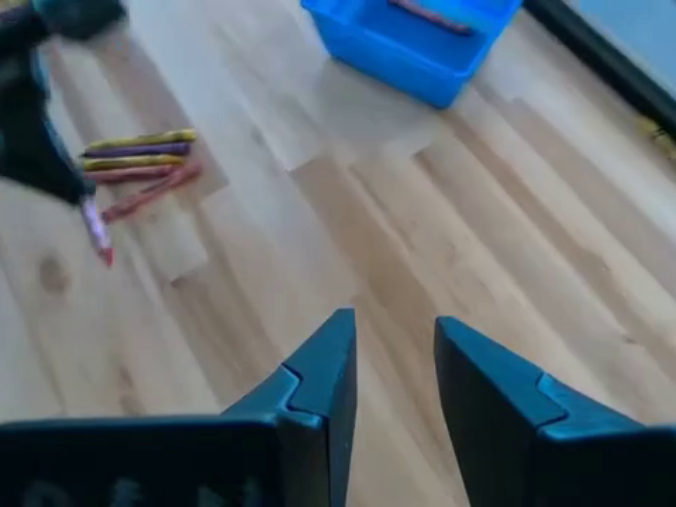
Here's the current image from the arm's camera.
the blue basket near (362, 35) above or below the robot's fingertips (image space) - Above.
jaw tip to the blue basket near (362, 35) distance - 311 mm.
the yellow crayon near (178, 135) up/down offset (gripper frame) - Up: 13 mm.
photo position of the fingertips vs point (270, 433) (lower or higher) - Higher.
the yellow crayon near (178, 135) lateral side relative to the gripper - Left.
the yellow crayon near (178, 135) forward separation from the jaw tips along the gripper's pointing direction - 303 mm.
